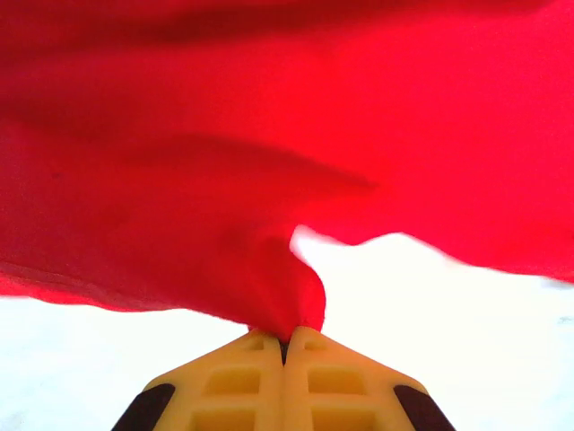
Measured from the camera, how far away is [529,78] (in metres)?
0.162

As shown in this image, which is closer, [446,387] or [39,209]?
[39,209]

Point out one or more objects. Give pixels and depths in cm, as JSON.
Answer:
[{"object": "red t-shirt", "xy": [269, 135], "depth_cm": 13.6}]

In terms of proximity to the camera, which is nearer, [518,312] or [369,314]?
[369,314]

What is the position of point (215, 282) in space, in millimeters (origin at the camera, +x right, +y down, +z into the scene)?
(-24, 23, 130)

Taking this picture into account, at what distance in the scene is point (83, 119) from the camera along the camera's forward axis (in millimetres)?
117

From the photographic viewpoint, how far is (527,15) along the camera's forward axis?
15.2cm

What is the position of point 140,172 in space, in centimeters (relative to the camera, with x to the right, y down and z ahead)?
(-5.0, -1.6, 12.6)

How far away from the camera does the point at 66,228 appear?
121mm

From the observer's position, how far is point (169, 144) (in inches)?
4.98

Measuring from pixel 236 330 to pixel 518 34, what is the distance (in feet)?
0.597

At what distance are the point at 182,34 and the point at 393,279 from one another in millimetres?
143

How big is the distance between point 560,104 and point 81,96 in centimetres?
20.9

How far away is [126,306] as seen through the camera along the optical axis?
13.9 centimetres

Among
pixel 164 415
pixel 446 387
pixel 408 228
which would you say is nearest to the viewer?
pixel 164 415

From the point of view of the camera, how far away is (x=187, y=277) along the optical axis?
0.435 feet

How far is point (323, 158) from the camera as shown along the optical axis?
14.5cm

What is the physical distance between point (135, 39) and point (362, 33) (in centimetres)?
8.3
